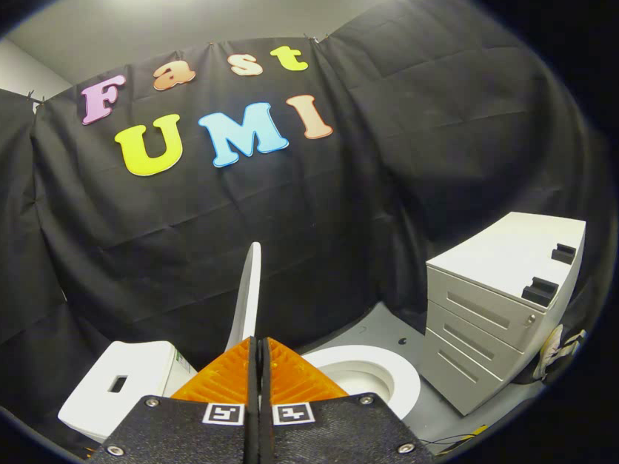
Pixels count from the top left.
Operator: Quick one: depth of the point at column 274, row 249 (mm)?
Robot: About 1044 mm.
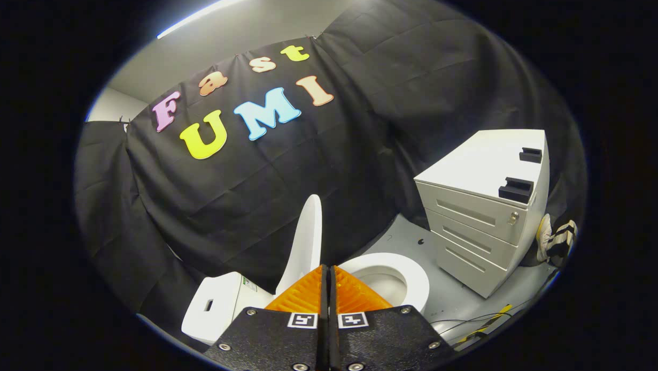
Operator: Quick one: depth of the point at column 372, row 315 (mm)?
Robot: About 60 mm.
